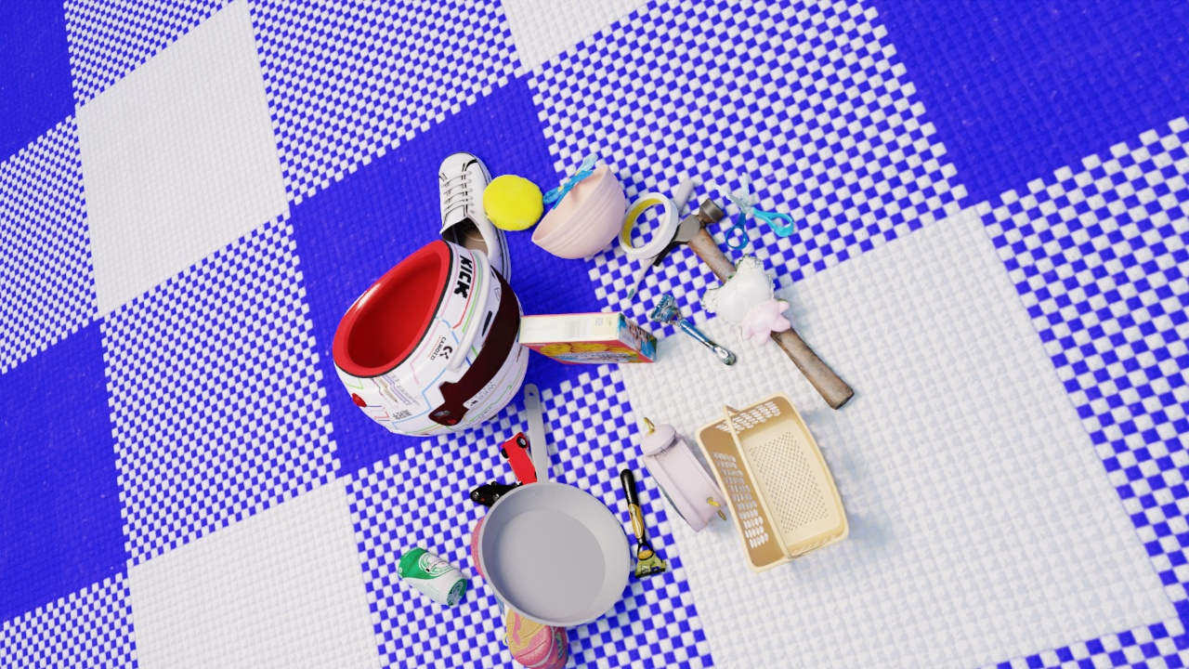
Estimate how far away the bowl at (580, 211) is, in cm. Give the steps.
Opposite edges: (540, 247), (614, 173)
Real size ≈ 14.7 cm
Apparent size = √((614 - 540)² + (247 - 173)²) = 105 px
Focal length ≈ 850 px
Depth = focal length · real size / apparent size = 850 · 14.7 / 105 = 119.0 cm
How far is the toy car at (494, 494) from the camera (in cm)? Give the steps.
Opposite edges: (469, 497), (521, 484)
Real size ≈ 7.5 cm
Apparent size = √((521 - 469)² + (497 - 484)²) = 54 px
Depth = focal length · real size / apparent size = 850 · 7.5 / 54 = 118.1 cm
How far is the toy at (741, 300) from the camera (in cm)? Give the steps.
Opposite edges: (733, 273), (788, 330)
Real size ≈ 10.1 cm
Apparent size = √((788 - 733)² + (330 - 273)²) = 79 px
Depth = focal length · real size / apparent size = 850 · 10.1 / 79 = 108.7 cm
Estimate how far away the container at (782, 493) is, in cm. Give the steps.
Opposite edges: (725, 405), (790, 560)
Real size ≈ 19.7 cm
Apparent size = √((790 - 725)² + (560 - 405)²) = 168 px
Depth = focal length · real size / apparent size = 850 · 19.7 / 168 = 99.7 cm
